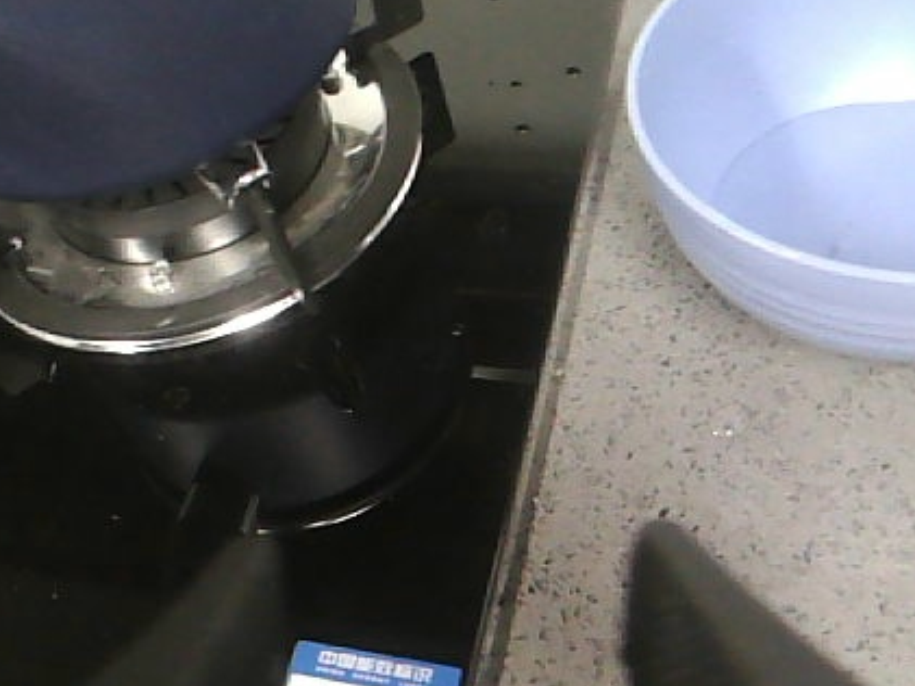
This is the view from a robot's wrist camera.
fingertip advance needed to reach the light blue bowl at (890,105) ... 25.1 cm
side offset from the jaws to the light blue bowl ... right: 14.3 cm
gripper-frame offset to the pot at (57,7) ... left: 9.8 cm; up: 4.9 cm; forward: 17.9 cm
